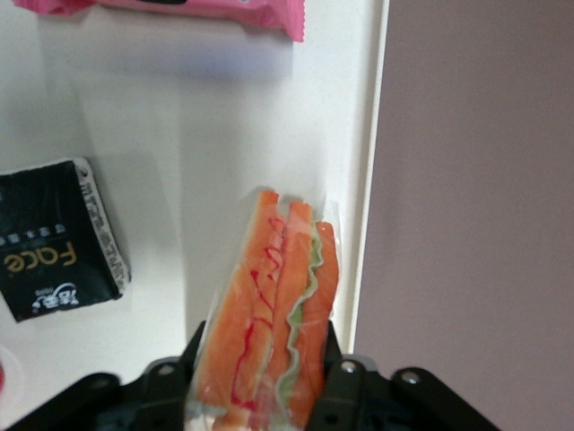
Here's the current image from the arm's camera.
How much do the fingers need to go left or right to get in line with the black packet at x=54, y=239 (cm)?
In the left-right direction, the black packet at x=54, y=239 is displaced from the claw by 10.2 cm left.
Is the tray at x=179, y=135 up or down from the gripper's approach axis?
For pointing at the tray at x=179, y=135, the required vertical shift in the gripper's frame is up.
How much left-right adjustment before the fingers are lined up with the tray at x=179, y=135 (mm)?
The left/right displacement of the tray at x=179, y=135 relative to the tool tip is 50 mm left.
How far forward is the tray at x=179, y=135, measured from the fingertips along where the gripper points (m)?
Along the tool axis, the tray at x=179, y=135 sits beyond the tool tip by 0.042 m.
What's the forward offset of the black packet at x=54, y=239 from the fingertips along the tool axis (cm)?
Only counting the approach direction, the black packet at x=54, y=239 is forward of the fingertip plane by 1.1 cm.
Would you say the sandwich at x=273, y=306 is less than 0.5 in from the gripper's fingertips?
no
